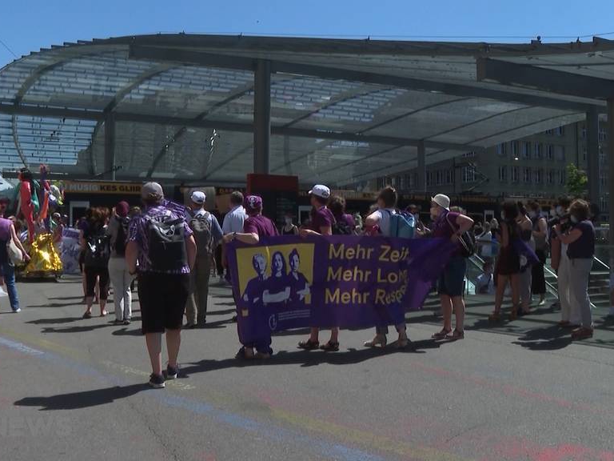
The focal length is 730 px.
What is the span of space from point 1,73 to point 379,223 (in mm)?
23174

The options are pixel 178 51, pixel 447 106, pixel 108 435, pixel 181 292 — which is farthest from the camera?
pixel 447 106

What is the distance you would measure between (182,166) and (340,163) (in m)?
11.4

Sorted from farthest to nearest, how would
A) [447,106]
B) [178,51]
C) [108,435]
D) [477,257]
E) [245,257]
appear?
[447,106] → [178,51] → [477,257] → [245,257] → [108,435]

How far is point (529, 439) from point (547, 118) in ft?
106

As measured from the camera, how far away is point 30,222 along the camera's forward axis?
19.6 meters

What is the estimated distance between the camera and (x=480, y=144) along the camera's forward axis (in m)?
43.0

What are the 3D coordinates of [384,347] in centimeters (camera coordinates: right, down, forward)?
(89, 135, 833)

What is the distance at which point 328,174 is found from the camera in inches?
2218

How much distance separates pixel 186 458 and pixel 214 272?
52.0 ft

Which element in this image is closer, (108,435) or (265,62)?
(108,435)

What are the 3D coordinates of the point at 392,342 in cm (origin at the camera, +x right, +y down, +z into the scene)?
(102, 135, 871)

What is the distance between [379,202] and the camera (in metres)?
8.54

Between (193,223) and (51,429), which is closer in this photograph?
(51,429)

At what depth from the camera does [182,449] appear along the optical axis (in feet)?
15.4

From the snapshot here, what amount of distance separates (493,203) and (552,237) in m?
22.6

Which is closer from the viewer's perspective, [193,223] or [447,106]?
[193,223]

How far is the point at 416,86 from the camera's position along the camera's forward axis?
27.8 m

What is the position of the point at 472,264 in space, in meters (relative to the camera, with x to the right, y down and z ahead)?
(3.25, 0.67, 14.21)

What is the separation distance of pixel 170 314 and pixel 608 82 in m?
17.8

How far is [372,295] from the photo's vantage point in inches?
327

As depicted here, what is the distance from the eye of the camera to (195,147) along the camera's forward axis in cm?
4497

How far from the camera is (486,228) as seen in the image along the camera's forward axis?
1549 centimetres
